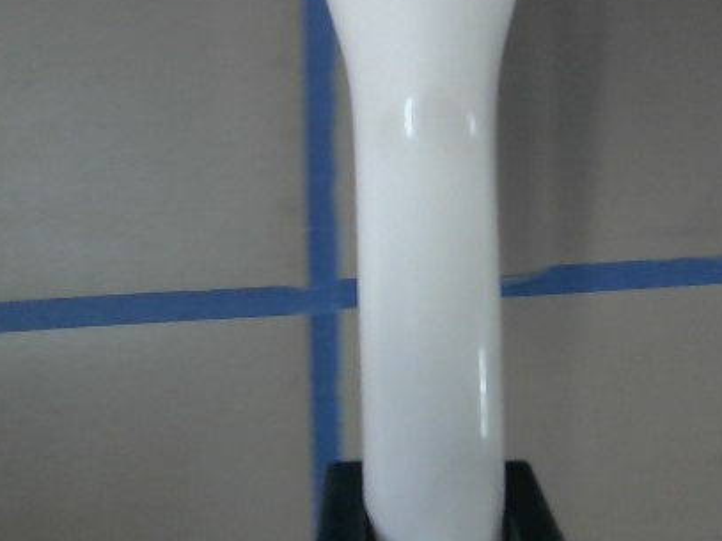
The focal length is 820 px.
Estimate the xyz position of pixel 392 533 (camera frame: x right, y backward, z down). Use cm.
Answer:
(0.5, -13.5, 4.2)

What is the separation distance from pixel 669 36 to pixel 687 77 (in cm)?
1.4

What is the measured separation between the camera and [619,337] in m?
0.274

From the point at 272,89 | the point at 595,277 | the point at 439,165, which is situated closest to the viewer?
the point at 439,165

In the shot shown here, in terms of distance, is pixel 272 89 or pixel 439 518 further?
pixel 272 89

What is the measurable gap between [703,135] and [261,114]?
136 millimetres

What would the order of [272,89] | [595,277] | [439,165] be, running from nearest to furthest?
[439,165] < [272,89] < [595,277]

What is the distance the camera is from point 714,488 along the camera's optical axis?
11.72 inches

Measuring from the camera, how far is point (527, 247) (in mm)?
260

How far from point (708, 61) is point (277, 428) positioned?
178 millimetres

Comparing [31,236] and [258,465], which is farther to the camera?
[258,465]

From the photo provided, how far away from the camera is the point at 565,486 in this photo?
29.2cm

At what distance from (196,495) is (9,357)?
7.6cm

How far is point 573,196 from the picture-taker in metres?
0.255

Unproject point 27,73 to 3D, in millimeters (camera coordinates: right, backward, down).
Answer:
(-94, -229, -55)

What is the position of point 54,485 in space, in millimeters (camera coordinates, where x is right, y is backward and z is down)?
(-101, -276, 70)

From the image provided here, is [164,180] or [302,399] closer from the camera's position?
[164,180]

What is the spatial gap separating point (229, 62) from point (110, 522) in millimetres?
159

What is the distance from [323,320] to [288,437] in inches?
1.70

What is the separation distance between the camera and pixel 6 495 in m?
0.276

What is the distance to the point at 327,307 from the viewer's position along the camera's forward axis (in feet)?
0.857

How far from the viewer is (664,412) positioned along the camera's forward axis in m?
0.285

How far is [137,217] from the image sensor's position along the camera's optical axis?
24.6 centimetres
